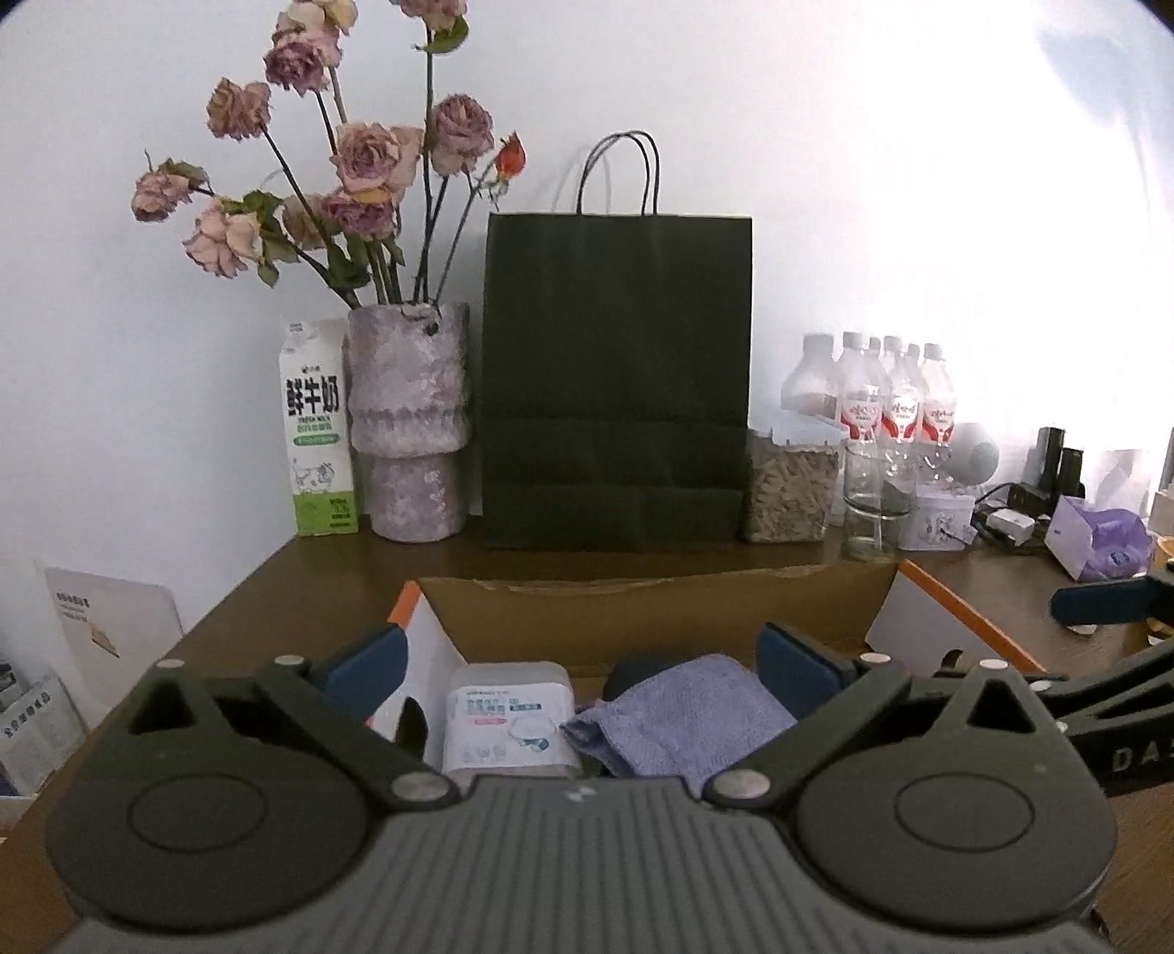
If a grasp were aimed at the exact centre of this view, on which side of the milk carton @ (320, 434) would the gripper close, left or right? Right.
If the camera wanted to lean toward the milk carton @ (320, 434), which way would it lean, left or right? Left.
